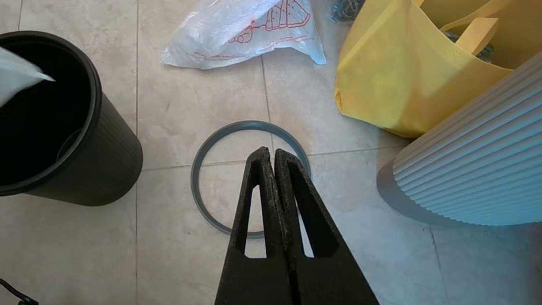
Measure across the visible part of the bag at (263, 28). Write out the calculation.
True span ≈ 31.5 cm
Edges: (175, 32), (315, 26)
Apparent span = sqrt((315 - 175)^2 + (32 - 26)^2) = 140 px
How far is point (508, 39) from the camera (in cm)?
47.0
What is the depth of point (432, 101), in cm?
49.5
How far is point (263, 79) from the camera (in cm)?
74.2
